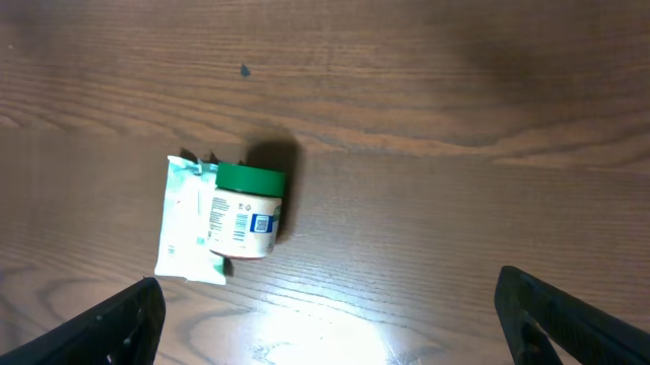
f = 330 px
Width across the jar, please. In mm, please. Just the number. 62
